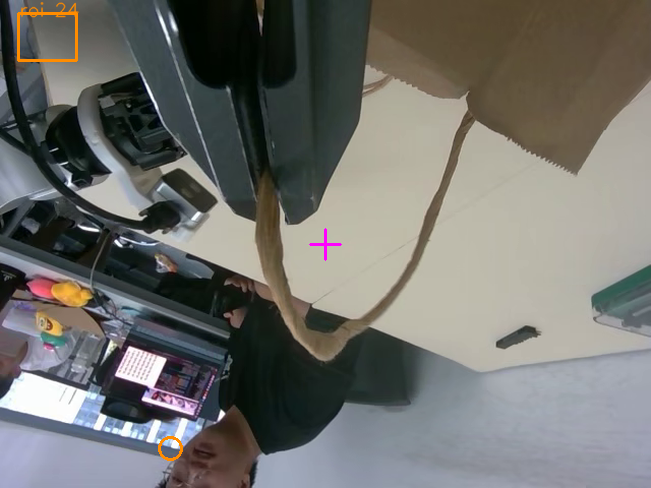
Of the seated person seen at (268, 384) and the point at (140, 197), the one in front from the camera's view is the point at (140, 197).
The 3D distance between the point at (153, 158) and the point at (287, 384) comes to 71.0 centimeters.
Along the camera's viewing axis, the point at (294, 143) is 6.4 centimeters out.
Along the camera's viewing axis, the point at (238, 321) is 103.8 centimeters out.
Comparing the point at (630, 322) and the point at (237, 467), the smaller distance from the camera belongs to the point at (630, 322).
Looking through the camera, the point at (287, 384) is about 88.5 centimeters away.
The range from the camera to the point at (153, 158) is 28.4 centimeters.
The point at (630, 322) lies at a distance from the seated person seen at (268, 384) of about 68.8 centimeters.
